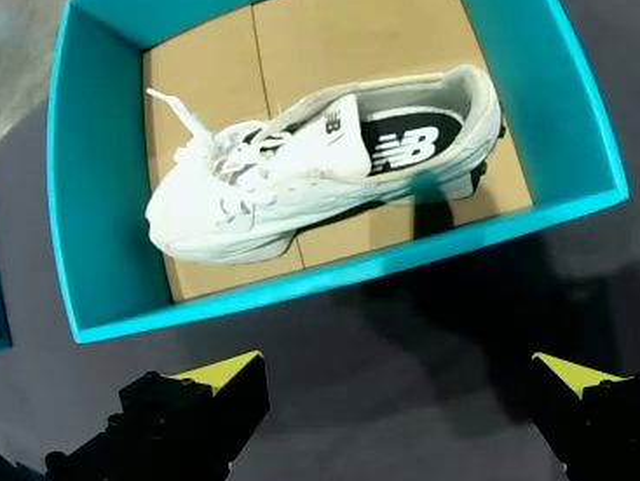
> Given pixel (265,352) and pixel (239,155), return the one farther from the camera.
pixel (265,352)
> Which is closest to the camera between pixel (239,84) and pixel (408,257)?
pixel (408,257)
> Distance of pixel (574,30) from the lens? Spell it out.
twenty-seven centimetres
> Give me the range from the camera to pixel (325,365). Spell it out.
thirty-two centimetres
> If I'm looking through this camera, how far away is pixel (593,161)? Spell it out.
seventeen centimetres
